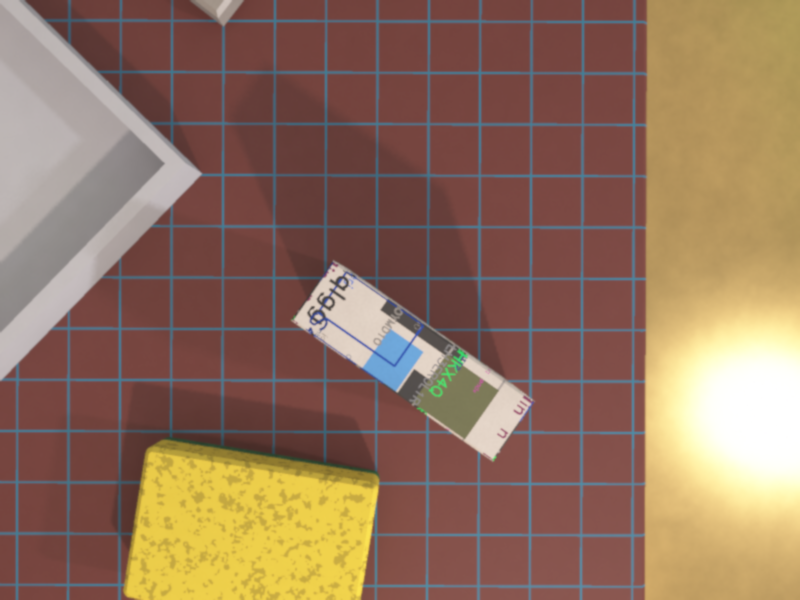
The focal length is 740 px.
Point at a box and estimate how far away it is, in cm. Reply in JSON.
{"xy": [413, 360], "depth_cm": 27.4}
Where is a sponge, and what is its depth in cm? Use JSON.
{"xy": [248, 526], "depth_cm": 32.4}
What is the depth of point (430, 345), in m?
0.274
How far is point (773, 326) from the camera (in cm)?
99.8
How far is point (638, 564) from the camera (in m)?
0.349
